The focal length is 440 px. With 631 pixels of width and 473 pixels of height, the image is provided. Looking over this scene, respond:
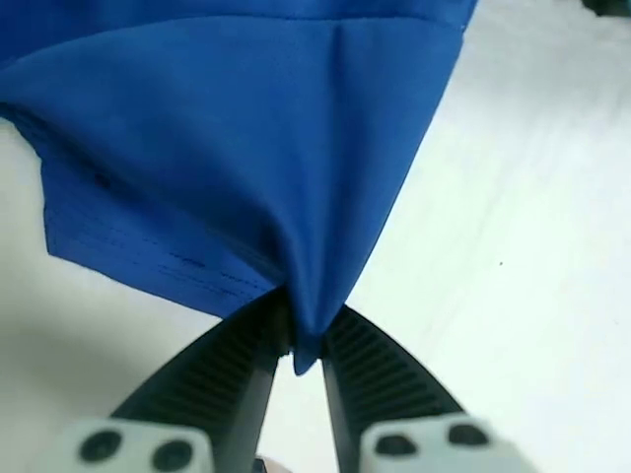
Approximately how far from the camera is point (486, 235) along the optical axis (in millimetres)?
165

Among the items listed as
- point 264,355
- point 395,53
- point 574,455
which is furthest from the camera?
point 574,455

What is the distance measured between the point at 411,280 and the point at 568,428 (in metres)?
0.100

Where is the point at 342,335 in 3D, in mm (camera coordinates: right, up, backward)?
(4, -24, -109)

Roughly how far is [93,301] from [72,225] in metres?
0.030

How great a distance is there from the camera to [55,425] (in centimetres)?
18.7

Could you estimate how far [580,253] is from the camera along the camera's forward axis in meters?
0.168

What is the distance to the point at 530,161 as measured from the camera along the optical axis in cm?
15.8

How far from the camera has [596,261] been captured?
170 millimetres

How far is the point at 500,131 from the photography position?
0.506 feet

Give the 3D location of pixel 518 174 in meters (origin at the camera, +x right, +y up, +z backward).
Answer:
(0.069, 0.022, -0.159)

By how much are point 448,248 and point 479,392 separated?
0.216ft

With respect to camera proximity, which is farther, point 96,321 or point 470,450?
point 96,321

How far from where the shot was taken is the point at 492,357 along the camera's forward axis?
0.181 m

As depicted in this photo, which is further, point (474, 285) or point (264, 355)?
point (474, 285)

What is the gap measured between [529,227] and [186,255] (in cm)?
12.7

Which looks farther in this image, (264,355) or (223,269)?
(223,269)

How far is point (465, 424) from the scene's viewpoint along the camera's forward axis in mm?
76

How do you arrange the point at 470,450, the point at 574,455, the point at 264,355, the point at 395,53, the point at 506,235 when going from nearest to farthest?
the point at 470,450, the point at 264,355, the point at 395,53, the point at 506,235, the point at 574,455

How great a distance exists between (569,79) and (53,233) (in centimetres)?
18.7

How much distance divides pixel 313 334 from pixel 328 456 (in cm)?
10.2

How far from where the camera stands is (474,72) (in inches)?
5.84

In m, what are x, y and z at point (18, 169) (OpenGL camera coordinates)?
(-0.106, 0.023, -0.154)
